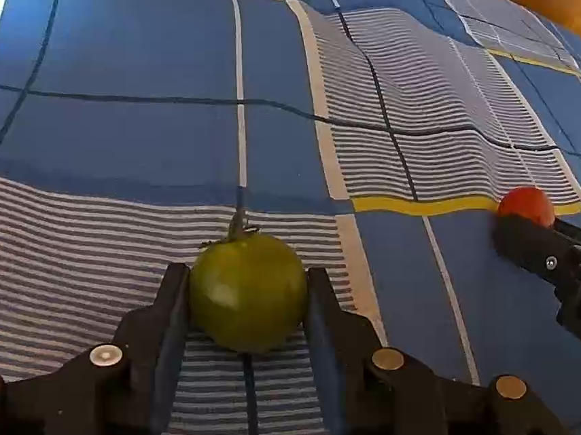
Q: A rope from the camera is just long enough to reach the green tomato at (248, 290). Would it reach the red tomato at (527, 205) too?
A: No.
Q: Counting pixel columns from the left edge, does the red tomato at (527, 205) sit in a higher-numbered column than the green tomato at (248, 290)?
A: Yes.
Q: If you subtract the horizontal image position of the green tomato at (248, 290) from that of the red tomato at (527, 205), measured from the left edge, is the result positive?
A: Yes.
